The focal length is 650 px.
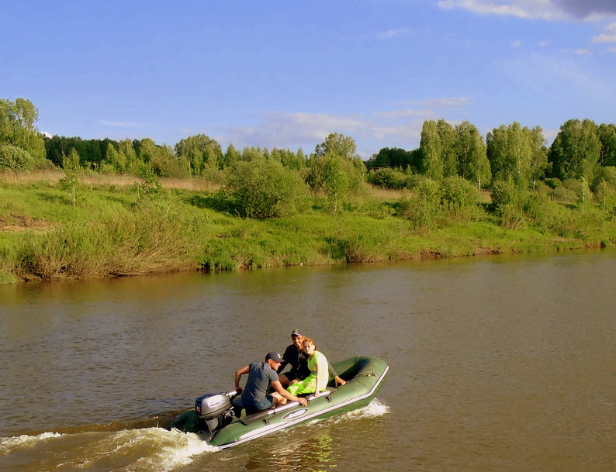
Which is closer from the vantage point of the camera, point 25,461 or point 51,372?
point 25,461

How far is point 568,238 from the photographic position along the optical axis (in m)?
42.5

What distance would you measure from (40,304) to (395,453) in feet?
49.8

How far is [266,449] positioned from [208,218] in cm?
2649

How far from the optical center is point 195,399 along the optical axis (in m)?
10.6

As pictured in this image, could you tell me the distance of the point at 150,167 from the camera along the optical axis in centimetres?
3785

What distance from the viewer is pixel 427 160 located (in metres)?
59.3

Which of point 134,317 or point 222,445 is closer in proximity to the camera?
point 222,445

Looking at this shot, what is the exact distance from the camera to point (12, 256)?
25.4 metres

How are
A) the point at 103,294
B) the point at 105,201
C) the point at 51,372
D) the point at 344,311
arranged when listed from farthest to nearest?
the point at 105,201, the point at 103,294, the point at 344,311, the point at 51,372

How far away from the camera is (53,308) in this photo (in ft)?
64.4

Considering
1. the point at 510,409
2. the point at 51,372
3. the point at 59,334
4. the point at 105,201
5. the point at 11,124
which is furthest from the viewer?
the point at 11,124

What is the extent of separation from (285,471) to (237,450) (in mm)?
851

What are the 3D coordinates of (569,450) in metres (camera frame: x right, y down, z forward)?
(3.39, 2.79, 8.42)

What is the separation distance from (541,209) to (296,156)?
29277mm

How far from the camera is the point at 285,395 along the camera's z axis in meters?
8.98

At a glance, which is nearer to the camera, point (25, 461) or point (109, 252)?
point (25, 461)

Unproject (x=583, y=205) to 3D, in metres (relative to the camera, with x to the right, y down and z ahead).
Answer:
(19.99, -2.18, 47.37)

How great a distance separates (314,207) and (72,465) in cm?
3358

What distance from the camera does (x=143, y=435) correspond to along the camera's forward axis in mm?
8514

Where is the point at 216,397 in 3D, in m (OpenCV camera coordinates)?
(-1.21, 2.14, 8.54)

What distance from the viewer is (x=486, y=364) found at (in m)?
12.7

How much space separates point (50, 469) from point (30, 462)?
370 mm
